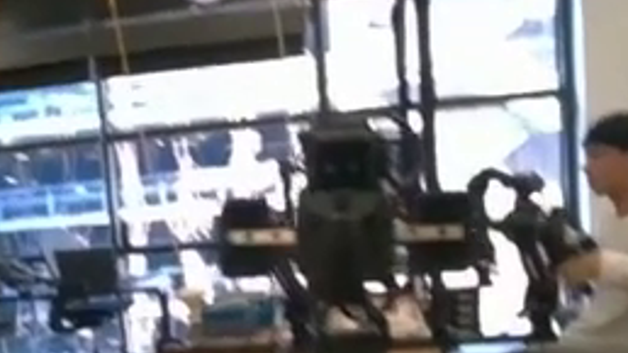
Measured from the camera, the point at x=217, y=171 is 5112 millimetres away.
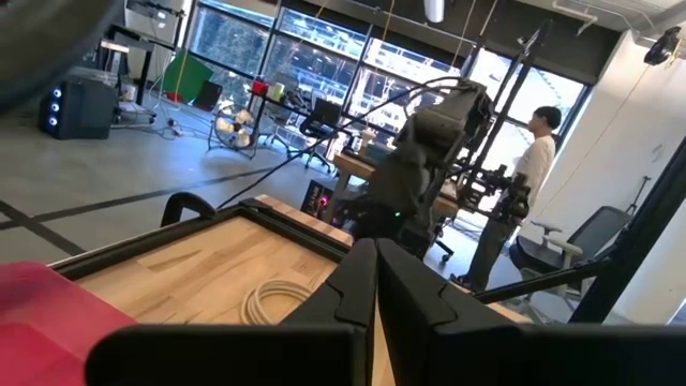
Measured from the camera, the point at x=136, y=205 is 2421 millimetres away.
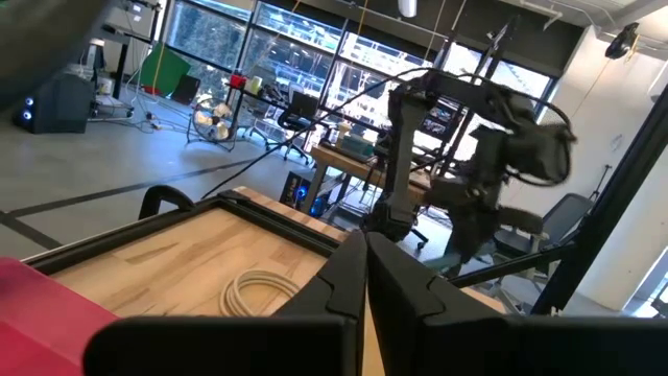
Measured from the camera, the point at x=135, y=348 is 36 millimetres away.
